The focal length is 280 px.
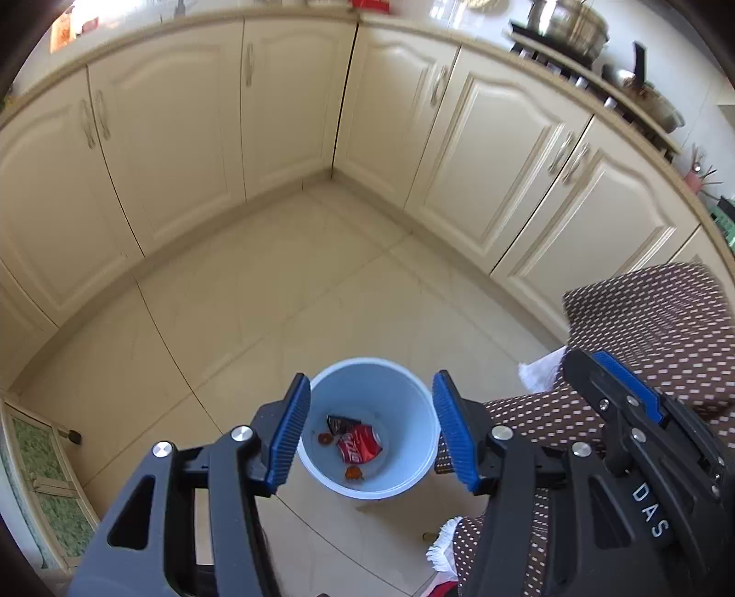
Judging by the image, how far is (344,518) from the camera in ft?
1.64

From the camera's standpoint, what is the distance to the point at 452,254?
99.9cm

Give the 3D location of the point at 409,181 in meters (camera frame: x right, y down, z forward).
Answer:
(0.154, -0.436, 0.945)

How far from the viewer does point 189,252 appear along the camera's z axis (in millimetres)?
832

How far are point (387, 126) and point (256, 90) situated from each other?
46.7 centimetres

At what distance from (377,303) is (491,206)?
1.541ft

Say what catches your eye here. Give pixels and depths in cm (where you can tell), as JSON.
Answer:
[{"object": "dark wrapper", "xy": [338, 423], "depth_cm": 61.0}, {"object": "brown polka-dot cloth", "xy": [657, 331]}, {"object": "red wrapper", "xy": [359, 444], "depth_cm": 57.6}, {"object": "light blue bin", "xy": [404, 381], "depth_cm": 50.4}, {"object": "green-patterned panel", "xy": [32, 464]}]

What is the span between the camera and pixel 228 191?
2.748 feet

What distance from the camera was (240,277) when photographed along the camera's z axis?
0.82 m

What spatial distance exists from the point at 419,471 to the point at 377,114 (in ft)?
3.45

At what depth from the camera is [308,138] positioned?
3.083 feet

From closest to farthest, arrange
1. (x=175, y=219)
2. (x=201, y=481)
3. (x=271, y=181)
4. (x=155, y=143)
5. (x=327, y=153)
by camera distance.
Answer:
(x=201, y=481)
(x=155, y=143)
(x=175, y=219)
(x=271, y=181)
(x=327, y=153)

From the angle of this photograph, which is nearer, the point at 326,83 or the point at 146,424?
the point at 146,424

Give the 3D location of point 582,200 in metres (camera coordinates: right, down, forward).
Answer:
(0.573, -0.272, 0.558)

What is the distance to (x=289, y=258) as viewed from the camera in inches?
35.35

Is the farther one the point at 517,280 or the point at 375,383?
the point at 517,280

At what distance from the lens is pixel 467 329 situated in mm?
875

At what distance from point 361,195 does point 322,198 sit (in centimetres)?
16.8
